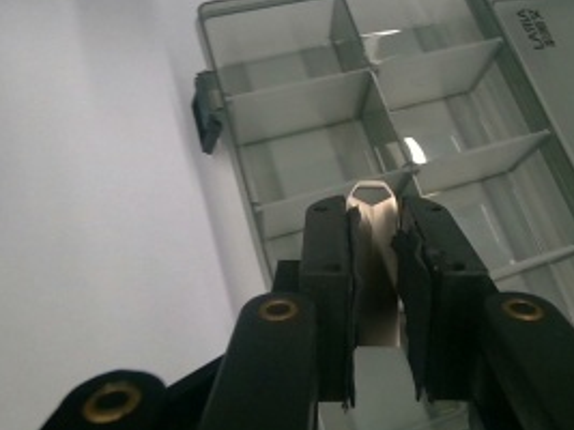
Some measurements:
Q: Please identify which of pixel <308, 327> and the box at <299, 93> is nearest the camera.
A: It looks like pixel <308, 327> is nearer.
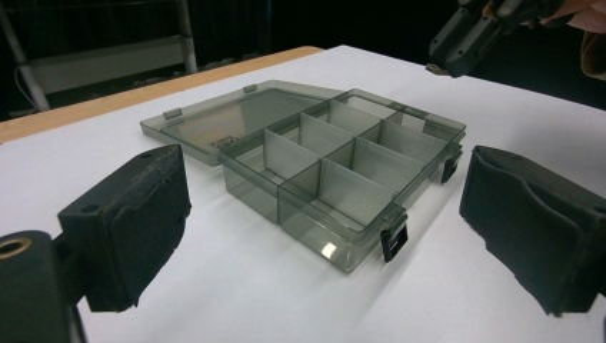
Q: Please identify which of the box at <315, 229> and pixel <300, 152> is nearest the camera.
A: It looks like the box at <315, 229> is nearer.
